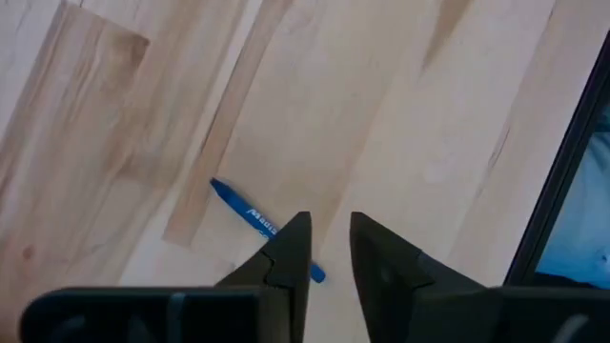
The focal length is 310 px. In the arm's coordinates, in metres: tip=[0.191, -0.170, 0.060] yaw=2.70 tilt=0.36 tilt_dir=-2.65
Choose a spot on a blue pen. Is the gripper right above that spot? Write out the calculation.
Blue pen: at (258, 224)
Where the gripper would land: (295, 197)
Gap right in the image ≈ -0.022 m
Gap up in the image ≈ -0.014 m
Image right, in the arm's axes = (cos(yaw), sin(yaw)) = (cos(2.70), sin(2.70)) = (-0.904, 0.427)
Image up, in the arm's axes = (-sin(yaw), cos(yaw)) = (-0.427, -0.904)
Move = gap right * image right + gap up * image up = -0.022 * (-0.904, 0.427) + (-0.014) * (-0.427, -0.904) = (0.026, 0.003) m
Goal = tip + move = (0.191, -0.170) + (0.026, 0.003) = (0.217, -0.167) m
Length of the move = sqrt(0.026^2 + 0.003^2) = 0.026 m
Lined up (within 0.02 m)? 0.026 >= 0.02, so no
